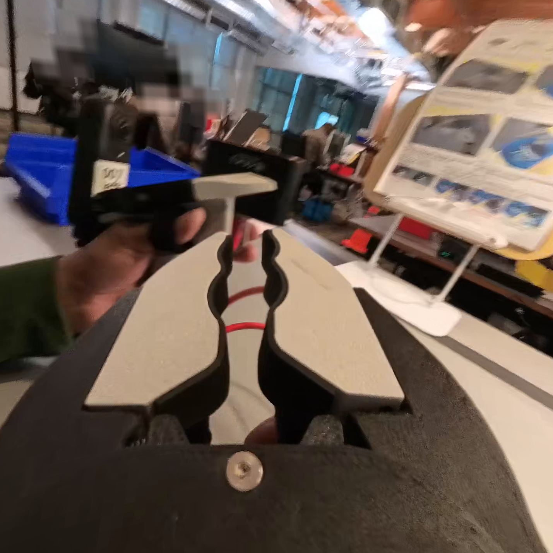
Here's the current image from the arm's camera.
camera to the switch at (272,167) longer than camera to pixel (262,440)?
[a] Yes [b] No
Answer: b
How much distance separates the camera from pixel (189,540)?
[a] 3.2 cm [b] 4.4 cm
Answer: b
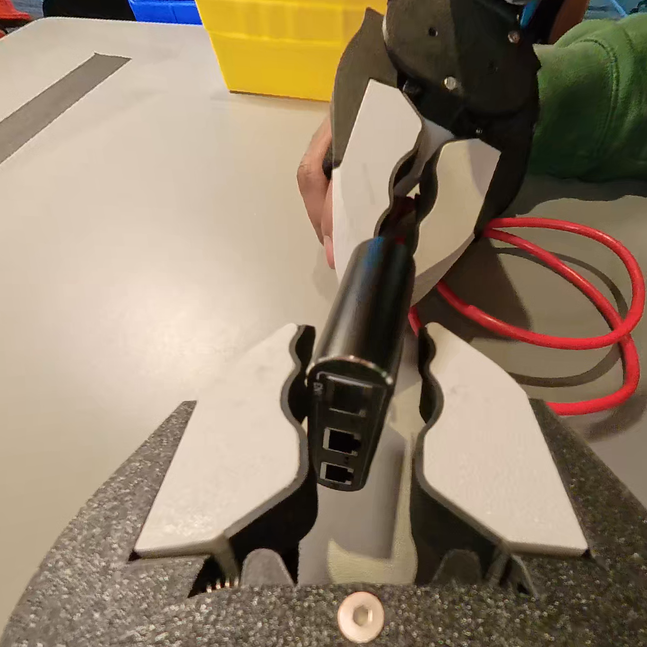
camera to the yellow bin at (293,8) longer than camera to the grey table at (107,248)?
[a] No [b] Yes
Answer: b
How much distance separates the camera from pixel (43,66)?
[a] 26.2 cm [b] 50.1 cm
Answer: b
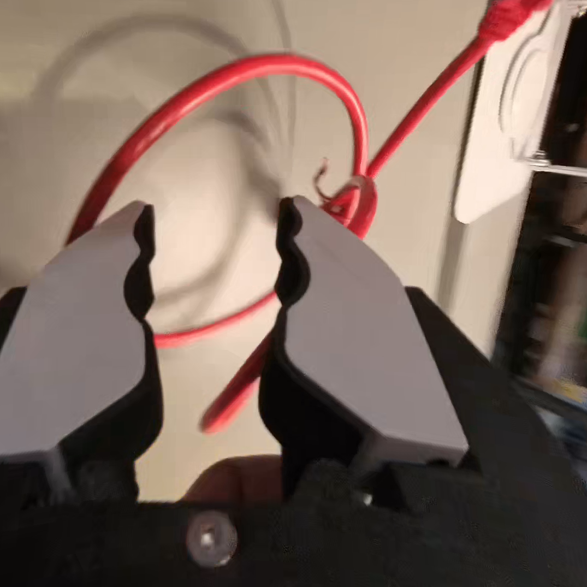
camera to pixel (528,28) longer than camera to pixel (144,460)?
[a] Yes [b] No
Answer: a
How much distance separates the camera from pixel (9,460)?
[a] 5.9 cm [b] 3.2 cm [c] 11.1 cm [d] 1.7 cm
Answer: a
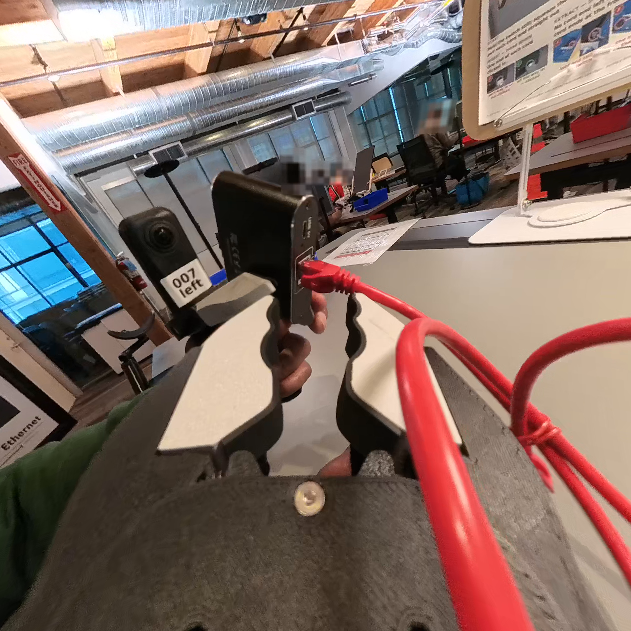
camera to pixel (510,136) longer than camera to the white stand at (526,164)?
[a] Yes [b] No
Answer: a
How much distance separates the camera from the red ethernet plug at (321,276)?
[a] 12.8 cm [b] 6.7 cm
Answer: a
